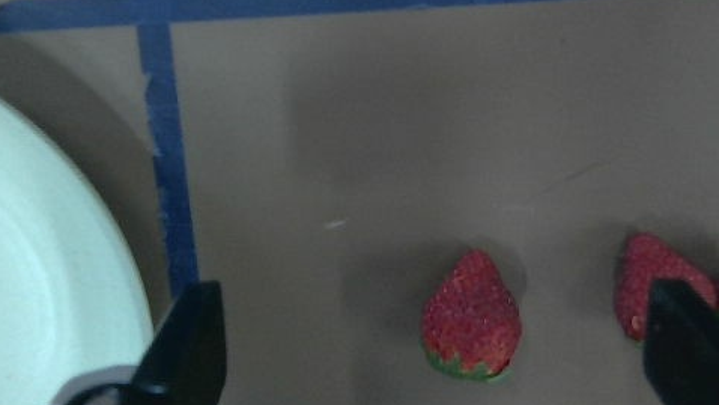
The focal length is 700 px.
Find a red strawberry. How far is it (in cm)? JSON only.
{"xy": [471, 319], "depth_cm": 21.0}
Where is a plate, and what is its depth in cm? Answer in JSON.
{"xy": [17, 297], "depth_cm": 22.1}
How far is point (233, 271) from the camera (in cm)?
22.9
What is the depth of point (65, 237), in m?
0.211
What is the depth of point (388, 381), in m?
0.243
